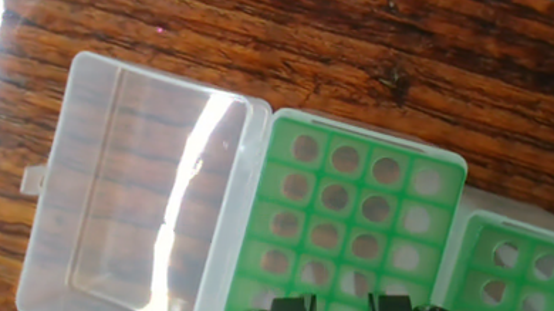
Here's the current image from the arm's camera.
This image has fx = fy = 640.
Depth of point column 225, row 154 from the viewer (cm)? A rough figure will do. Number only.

39

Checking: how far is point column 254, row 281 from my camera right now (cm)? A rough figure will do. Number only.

27

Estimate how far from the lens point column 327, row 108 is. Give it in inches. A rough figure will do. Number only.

16

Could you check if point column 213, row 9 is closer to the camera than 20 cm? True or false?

False

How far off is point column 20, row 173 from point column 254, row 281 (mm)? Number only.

215

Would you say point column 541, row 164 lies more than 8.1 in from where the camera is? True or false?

True

